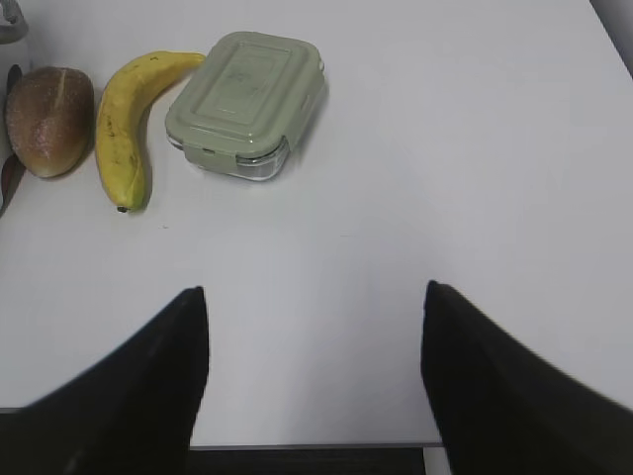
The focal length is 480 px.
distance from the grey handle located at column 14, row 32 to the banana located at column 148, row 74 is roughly 11 cm
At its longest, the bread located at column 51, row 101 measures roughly 10 cm.
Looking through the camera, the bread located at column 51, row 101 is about 42 cm away.
